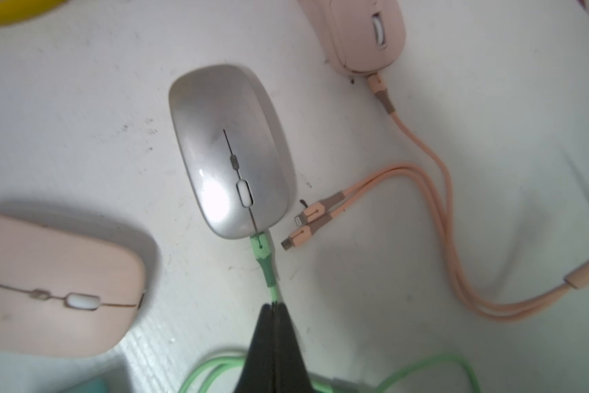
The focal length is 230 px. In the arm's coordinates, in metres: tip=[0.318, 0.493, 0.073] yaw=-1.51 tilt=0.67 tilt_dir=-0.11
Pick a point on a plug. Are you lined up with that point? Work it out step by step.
Plug: at (261, 248)
Where the gripper would land, going straight down: (262, 284)
Offset right in the picture ≈ -0.001 m
Offset up in the picture ≈ 0.022 m
Picture right, in the arm's axes = (cos(yaw), sin(yaw)) = (cos(-1.51), sin(-1.51)) = (0.061, -0.998)
Picture up, in the arm's axes = (-sin(yaw), cos(yaw)) = (0.998, 0.061)
Move = offset right × picture right + offset up × picture up = -0.001 × (0.061, -0.998) + 0.022 × (0.998, 0.061) = (0.022, 0.002) m
Goal = tip + move = (0.318, 0.493) + (0.022, 0.002) = (0.340, 0.495) m
Distance to move = √(0.022² + 0.002²) = 0.022 m
Lined up (within 0.02 m)? 0.022 ≥ 0.02, so no
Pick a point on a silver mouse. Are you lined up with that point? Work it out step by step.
Silver mouse: at (231, 151)
Where the gripper would land, going straight down: (262, 284)
Offset right in the picture ≈ -0.022 m
Offset up in the picture ≈ 0.078 m
Picture right, in the arm's axes = (cos(yaw), sin(yaw)) = (cos(-1.51), sin(-1.51)) = (0.061, -0.998)
Picture up, in the arm's axes = (-sin(yaw), cos(yaw)) = (0.998, 0.061)
Move = offset right × picture right + offset up × picture up = -0.022 × (0.061, -0.998) + 0.078 × (0.998, 0.061) = (0.077, 0.027) m
Goal = tip + move = (0.318, 0.493) + (0.077, 0.027) = (0.395, 0.520) m
Distance to move = √(0.077² + 0.027²) = 0.082 m
Lined up (within 0.02 m)? 0.082 ≥ 0.02, so no
